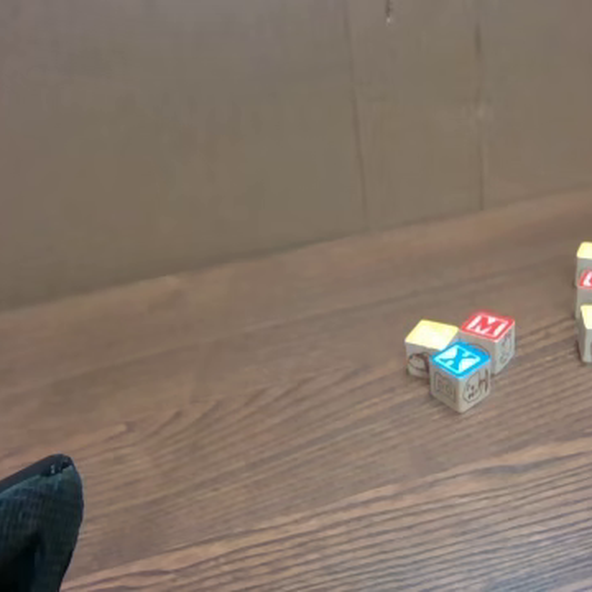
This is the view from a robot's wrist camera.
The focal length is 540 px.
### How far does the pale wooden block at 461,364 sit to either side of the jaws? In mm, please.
70 millimeters to the right.

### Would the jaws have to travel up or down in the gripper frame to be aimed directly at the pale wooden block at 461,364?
Down.

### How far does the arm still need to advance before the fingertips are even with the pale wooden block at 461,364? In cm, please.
22.1 centimeters.

